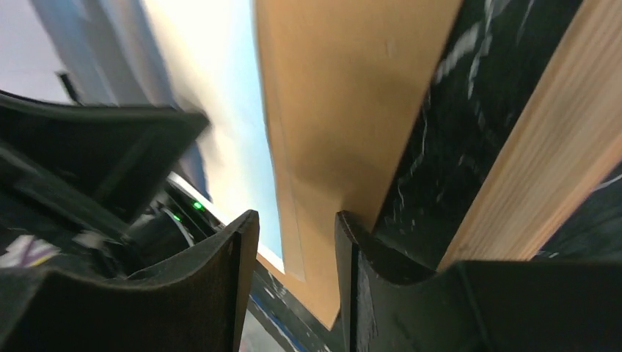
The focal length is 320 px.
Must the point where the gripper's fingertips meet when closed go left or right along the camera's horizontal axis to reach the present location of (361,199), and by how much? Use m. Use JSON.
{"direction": "right", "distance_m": 0.030}

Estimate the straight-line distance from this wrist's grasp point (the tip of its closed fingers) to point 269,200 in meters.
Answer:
0.052

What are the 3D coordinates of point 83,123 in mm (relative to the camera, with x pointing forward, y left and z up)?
(148, 107, 26)

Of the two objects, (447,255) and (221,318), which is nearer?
(221,318)

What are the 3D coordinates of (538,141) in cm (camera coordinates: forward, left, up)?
(7.9, -5.7, 1.0)

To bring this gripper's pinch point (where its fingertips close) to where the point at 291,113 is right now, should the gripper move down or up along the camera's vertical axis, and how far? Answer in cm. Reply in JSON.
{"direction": "up", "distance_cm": 4.7}

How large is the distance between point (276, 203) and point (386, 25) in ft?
0.412

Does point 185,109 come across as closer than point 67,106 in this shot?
No

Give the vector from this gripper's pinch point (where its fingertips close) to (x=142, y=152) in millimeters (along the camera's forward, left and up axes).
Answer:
(19, 82, 32)

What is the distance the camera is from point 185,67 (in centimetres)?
18.7

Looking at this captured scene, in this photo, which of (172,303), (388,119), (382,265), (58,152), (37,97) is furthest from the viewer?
(37,97)

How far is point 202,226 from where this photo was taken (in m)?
0.359

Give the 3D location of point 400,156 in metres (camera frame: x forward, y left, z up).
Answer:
(0.113, -0.032, 0.008)

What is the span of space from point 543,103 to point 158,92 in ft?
0.786

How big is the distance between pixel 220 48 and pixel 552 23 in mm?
130

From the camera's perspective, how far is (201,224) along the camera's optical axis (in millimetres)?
359

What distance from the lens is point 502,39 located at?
75 millimetres

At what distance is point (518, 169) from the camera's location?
0.086m

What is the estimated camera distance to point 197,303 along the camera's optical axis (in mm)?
69

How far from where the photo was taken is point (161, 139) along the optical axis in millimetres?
175

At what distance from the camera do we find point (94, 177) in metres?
0.152

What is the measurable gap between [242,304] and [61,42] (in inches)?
17.04

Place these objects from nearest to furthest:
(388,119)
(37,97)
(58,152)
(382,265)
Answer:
(382,265) → (388,119) → (58,152) → (37,97)

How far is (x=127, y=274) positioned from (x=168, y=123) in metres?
0.209

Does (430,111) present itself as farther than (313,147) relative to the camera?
No

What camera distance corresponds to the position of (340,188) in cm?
14.5

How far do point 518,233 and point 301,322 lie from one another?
24.0 centimetres
